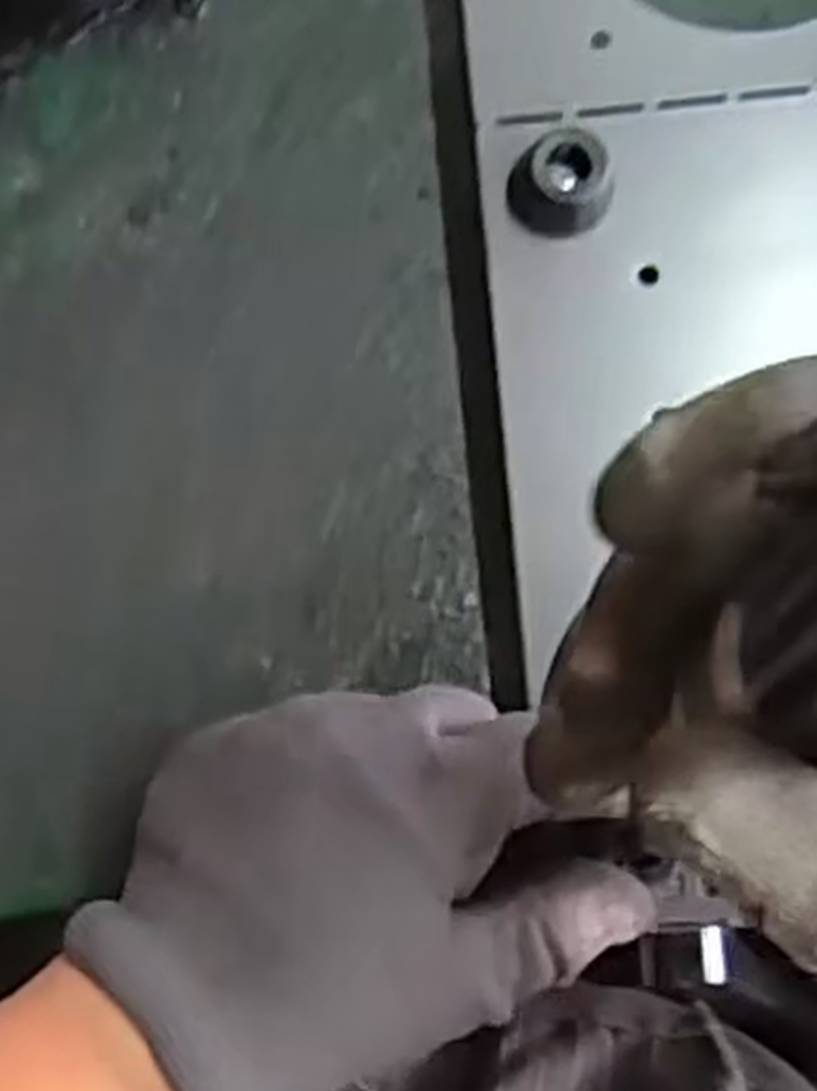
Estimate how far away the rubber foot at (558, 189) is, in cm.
33.5
